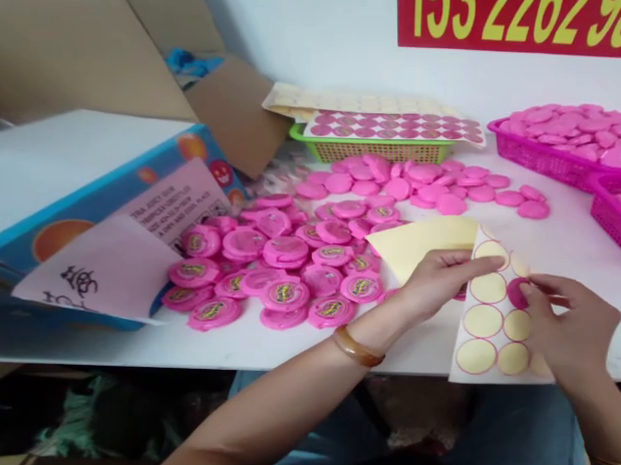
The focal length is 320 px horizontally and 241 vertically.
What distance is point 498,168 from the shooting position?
63.2 centimetres

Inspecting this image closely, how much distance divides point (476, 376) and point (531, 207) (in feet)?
1.369

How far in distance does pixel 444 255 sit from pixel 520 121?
1.782ft

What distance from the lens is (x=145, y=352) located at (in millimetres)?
427

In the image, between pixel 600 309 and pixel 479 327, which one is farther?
pixel 479 327

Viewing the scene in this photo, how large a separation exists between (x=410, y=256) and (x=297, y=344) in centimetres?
18.9

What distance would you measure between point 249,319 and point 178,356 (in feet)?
0.283

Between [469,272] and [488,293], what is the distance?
0.125 feet

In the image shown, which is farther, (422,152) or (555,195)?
(422,152)

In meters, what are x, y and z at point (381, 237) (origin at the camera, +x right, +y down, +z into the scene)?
(0.087, 0.007, 0.388)

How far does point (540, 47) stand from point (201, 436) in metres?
0.983

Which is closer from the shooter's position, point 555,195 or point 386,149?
point 555,195

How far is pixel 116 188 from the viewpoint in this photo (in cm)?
42.8

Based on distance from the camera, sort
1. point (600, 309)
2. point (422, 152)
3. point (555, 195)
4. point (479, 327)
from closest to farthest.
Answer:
point (600, 309) < point (479, 327) < point (555, 195) < point (422, 152)

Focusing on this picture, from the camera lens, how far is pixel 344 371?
264 millimetres

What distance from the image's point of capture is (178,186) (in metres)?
0.499

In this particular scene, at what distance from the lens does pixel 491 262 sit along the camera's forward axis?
0.258m

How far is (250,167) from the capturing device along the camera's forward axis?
666mm

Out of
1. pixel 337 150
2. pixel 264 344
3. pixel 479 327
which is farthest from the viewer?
pixel 337 150

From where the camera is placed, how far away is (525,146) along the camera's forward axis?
0.588 metres

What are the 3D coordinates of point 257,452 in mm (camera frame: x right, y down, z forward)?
(-42, 231, 255)

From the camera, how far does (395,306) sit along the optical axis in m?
0.275

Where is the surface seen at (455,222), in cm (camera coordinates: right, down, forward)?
(16.3, -1.9, 33.8)
